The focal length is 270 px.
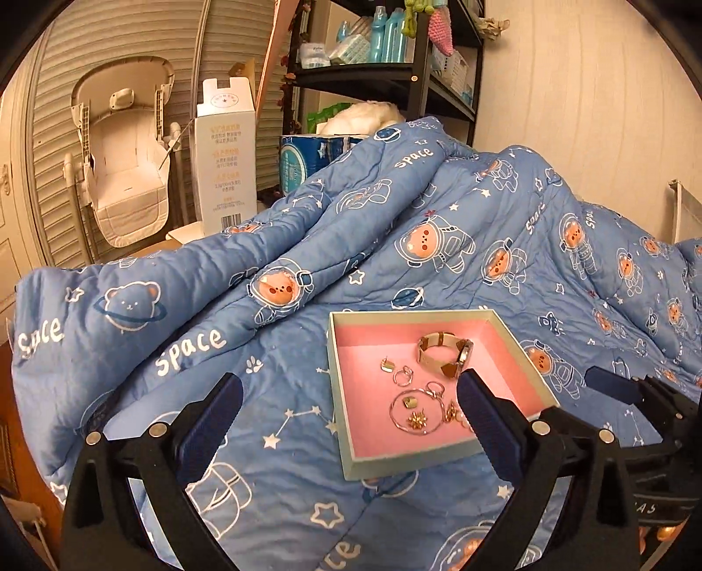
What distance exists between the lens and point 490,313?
296 millimetres

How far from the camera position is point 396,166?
1.239 feet

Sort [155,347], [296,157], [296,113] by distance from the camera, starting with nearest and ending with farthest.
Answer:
[155,347] → [296,157] → [296,113]

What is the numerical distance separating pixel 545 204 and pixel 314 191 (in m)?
0.40

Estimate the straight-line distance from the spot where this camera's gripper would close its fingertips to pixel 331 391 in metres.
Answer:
0.12

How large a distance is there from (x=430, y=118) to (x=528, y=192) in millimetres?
306

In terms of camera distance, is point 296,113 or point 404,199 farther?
point 296,113

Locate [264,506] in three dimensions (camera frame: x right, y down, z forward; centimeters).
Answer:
(-6.0, 14.5, 13.7)

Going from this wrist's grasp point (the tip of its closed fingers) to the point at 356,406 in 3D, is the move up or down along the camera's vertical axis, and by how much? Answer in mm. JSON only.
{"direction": "down", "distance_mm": 64}

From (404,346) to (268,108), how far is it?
1627 millimetres

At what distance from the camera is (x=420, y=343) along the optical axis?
280mm

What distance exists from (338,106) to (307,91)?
41.3cm

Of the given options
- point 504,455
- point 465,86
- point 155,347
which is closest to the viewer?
point 504,455

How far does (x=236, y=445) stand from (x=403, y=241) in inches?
11.96

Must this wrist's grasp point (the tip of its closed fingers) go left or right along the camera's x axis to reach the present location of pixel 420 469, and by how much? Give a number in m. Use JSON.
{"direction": "right", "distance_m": 0.057}

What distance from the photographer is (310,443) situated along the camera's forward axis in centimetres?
18.9

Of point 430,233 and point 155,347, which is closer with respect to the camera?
point 155,347

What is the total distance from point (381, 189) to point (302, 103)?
1687 mm

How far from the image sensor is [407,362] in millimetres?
279

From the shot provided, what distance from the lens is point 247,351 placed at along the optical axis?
25.0cm

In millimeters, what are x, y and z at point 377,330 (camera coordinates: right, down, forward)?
(29, 36, 282)

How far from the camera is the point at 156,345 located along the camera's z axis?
19.3 cm

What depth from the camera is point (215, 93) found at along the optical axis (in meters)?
0.34

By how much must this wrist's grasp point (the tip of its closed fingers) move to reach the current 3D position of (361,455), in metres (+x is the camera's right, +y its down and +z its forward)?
(0.009, 0.093, 0.058)

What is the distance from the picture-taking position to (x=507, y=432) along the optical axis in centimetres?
6.7

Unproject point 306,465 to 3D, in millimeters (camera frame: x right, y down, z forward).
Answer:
(-34, 128, 172)

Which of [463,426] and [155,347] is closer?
[155,347]
